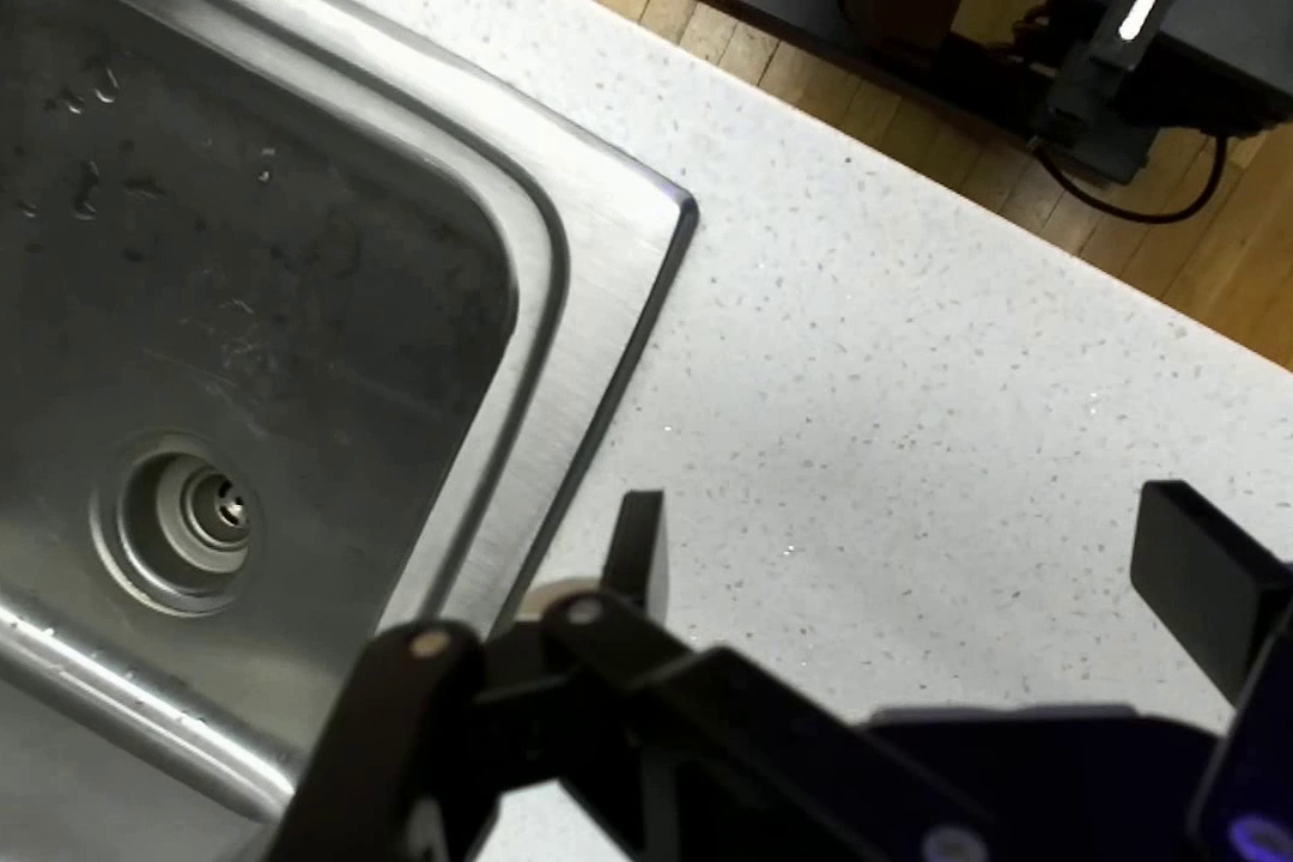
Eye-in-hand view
What's the distance to the drain at (x=172, y=513) from the camera position?

55 cm.

Does the drain at (x=172, y=513) measure wider than 5 cm across? True or false?

True.

